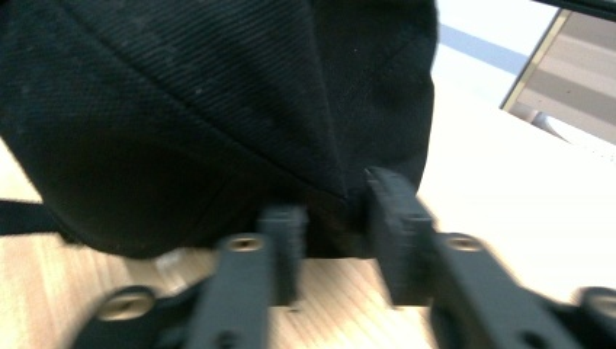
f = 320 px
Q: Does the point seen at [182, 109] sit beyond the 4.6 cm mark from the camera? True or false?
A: true
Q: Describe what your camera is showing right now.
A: A black fabric item is close to the camera, at the blurry dark fingers of my gripper, above a light wood-toned surface.
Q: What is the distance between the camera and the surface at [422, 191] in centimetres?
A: 26.8 cm
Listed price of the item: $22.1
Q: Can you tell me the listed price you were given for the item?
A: The listed price is $22.1.
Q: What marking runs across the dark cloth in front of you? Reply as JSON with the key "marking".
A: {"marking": "stitched seam lines"}
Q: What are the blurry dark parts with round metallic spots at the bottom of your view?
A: My gripper's fingers
